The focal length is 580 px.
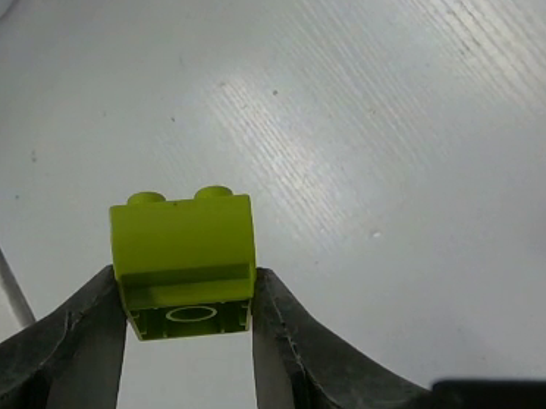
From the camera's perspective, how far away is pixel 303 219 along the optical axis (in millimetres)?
362

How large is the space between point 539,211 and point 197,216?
0.237 meters

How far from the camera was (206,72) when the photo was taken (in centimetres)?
38.9

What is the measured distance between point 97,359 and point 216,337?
0.292 metres

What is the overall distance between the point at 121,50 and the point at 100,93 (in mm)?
36

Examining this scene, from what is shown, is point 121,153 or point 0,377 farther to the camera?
point 121,153

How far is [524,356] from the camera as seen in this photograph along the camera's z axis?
31.2 centimetres

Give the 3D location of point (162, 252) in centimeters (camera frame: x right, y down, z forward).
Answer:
(-2.4, 1.1, 12.4)

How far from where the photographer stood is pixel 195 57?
0.392 meters

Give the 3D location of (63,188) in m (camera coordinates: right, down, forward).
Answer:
(-0.168, -0.013, 0.449)

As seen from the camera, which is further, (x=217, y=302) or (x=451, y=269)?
(x=451, y=269)

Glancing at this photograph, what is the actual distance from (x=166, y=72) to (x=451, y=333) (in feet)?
0.820

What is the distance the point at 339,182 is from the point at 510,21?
0.123 m

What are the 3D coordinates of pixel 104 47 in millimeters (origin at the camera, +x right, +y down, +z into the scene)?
(-128, -119, 426)

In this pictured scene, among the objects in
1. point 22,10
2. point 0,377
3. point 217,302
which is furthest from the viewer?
point 22,10

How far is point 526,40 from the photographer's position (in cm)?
30.8

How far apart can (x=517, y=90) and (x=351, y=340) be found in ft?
0.545

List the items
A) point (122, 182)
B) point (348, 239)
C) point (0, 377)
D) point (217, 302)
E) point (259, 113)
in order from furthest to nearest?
point (122, 182) > point (259, 113) > point (348, 239) > point (217, 302) > point (0, 377)

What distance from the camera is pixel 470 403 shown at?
0.113ft

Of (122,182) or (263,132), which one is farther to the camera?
(122,182)

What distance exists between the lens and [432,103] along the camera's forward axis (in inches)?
12.93

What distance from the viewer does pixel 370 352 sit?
346mm

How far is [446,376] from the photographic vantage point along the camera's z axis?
0.329 meters
